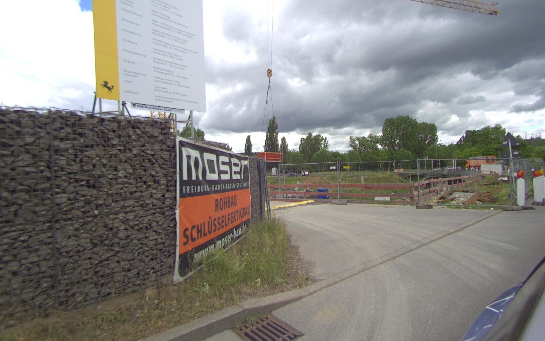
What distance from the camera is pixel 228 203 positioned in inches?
198

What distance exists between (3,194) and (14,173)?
19cm

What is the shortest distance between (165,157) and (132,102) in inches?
174

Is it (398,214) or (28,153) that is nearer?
(28,153)

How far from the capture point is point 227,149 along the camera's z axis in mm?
5272

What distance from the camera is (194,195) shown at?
380cm

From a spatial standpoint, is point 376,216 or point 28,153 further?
point 376,216

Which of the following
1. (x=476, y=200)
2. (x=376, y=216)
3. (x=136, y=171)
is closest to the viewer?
(x=136, y=171)

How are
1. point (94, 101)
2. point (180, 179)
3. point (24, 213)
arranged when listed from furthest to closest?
point (94, 101) → point (180, 179) → point (24, 213)

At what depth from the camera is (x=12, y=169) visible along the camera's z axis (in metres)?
2.47

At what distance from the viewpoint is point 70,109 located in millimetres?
2774

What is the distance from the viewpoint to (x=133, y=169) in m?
3.14

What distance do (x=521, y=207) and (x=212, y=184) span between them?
12503 millimetres

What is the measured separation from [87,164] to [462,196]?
1595 centimetres

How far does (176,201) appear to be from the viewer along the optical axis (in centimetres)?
344

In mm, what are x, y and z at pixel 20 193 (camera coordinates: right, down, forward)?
(-2233, 226, 2538)

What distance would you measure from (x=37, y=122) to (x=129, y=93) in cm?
468

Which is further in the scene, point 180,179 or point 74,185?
point 180,179

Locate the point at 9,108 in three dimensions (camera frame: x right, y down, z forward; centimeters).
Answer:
(-230, -50, 250)

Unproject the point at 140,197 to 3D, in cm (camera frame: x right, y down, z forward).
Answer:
(-146, 33, 320)

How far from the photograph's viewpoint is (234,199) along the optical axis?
5.40m

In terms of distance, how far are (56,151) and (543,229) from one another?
10156 millimetres

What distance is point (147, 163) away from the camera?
3251 millimetres
